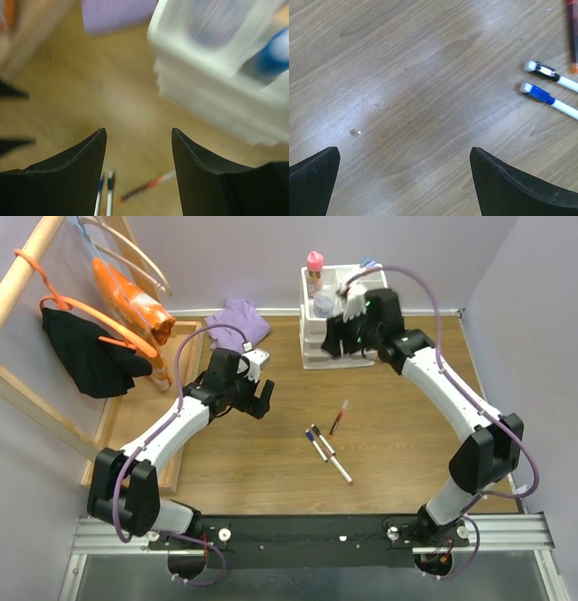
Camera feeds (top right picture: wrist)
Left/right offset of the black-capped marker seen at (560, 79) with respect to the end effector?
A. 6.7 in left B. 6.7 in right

B

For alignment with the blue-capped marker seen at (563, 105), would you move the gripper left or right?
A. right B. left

A

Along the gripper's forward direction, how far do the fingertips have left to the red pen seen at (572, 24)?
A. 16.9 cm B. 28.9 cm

A

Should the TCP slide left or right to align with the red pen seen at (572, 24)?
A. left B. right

B

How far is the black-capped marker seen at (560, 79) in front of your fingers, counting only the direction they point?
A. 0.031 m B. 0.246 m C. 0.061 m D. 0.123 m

D

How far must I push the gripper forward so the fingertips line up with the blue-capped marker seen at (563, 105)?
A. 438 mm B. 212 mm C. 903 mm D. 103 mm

D

